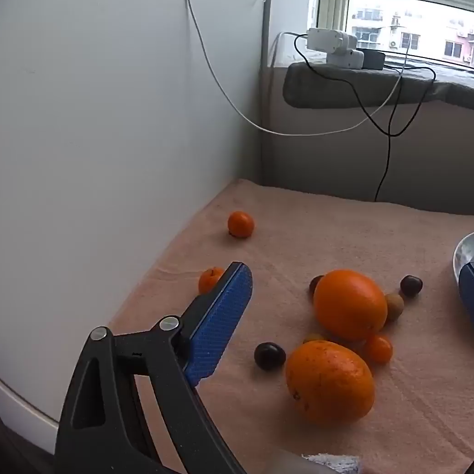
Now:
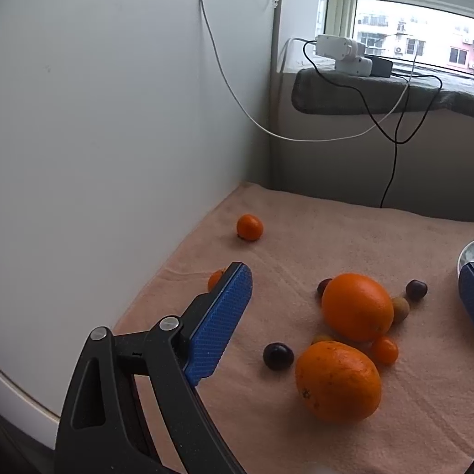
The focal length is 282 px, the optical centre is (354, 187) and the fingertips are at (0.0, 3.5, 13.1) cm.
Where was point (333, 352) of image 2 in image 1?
[323, 352]
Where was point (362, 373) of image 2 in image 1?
[353, 374]
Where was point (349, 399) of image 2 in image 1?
[340, 401]
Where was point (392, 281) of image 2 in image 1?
[385, 278]
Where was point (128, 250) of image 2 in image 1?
[116, 251]
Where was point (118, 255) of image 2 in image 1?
[107, 255]
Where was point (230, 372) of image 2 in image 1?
[220, 373]
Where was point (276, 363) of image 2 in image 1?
[268, 363]
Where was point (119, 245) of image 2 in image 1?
[108, 246]
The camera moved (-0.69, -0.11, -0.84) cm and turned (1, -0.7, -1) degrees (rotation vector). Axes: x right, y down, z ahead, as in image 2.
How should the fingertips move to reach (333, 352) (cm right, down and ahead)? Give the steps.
In image 1: (323, 352)
Lens distortion: too large to triangulate
Depth ≈ 17.5 cm
Right of the camera ≈ -1.5 cm
Down from the camera ≈ 11.7 cm
Offset = (right, down, depth) − fingertips = (-1.5, 11.7, 17.5) − (0.0, 3.5, 13.1) = (-1.5, 8.2, 4.4) cm
Between the fingers? no
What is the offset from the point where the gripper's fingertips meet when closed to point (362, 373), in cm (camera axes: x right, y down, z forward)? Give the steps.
In image 1: (353, 374)
Lens distortion: too large to triangulate
Depth ≈ 16.0 cm
Right of the camera ≈ 0.5 cm
Down from the camera ≈ 12.5 cm
Offset = (right, down, depth) − fingertips = (0.5, 12.5, 16.0) − (0.0, 3.5, 13.1) = (0.5, 9.0, 2.9) cm
Between the fingers? no
